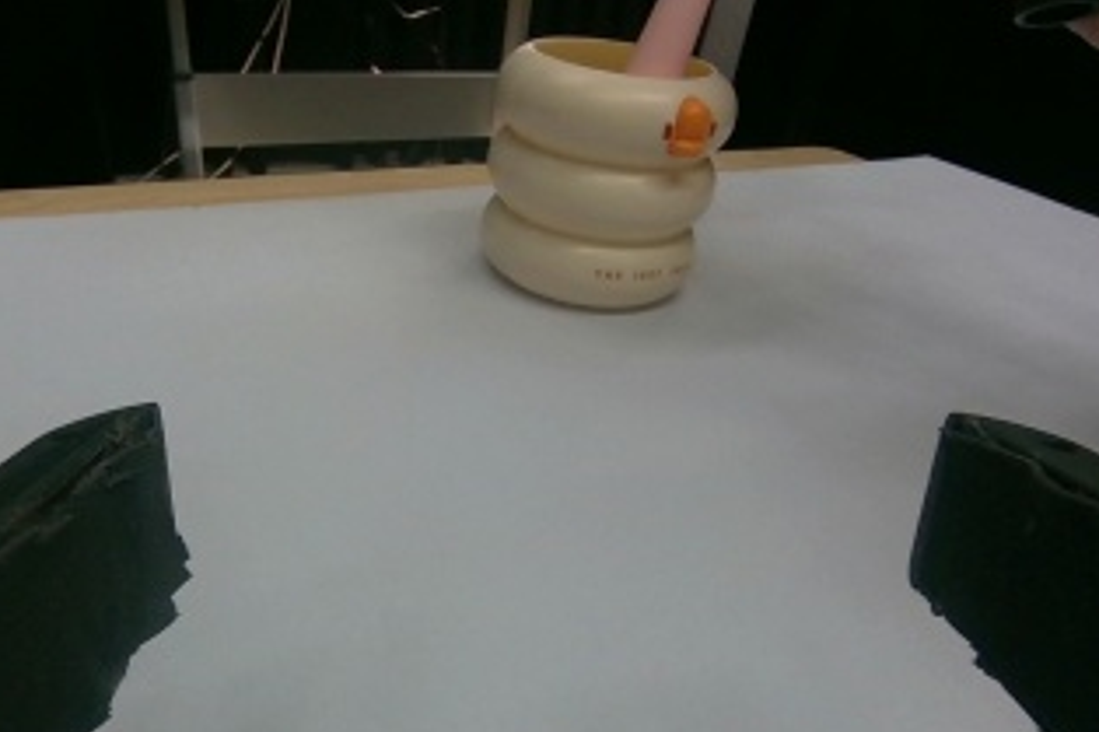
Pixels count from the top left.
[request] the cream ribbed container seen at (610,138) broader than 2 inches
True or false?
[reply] true
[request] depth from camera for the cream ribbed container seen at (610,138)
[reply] ~29.6 centimeters
